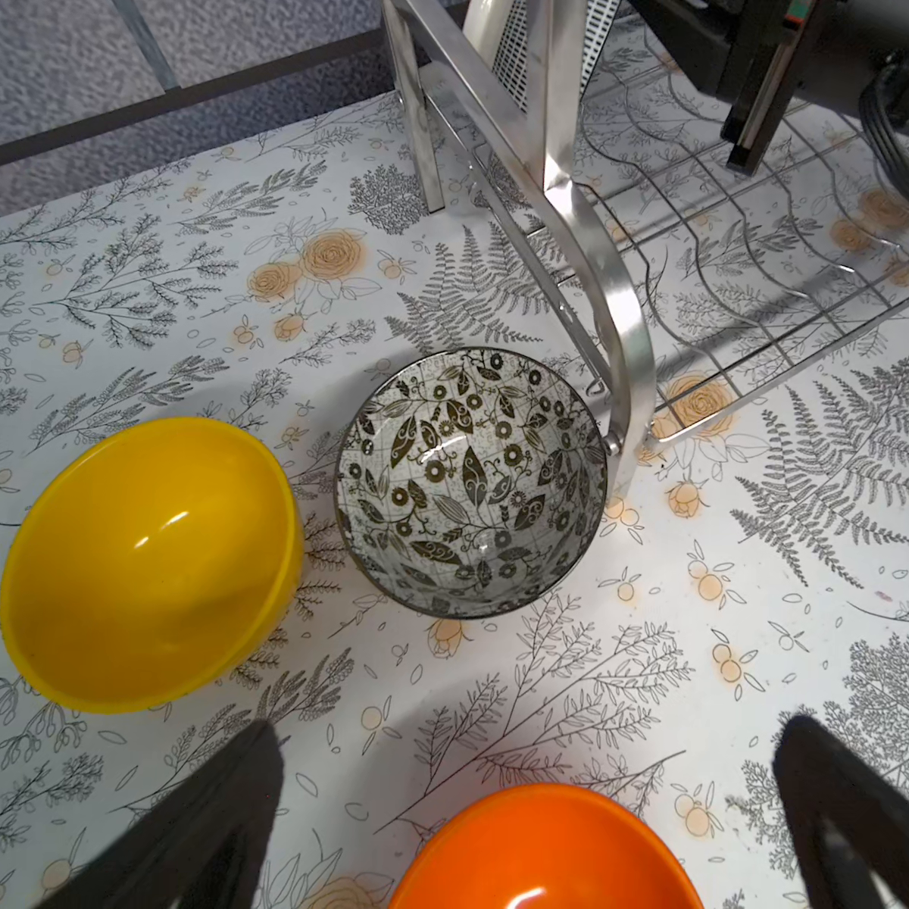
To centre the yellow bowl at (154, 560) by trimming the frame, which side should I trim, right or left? right
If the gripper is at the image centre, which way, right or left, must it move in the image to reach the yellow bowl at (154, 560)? left
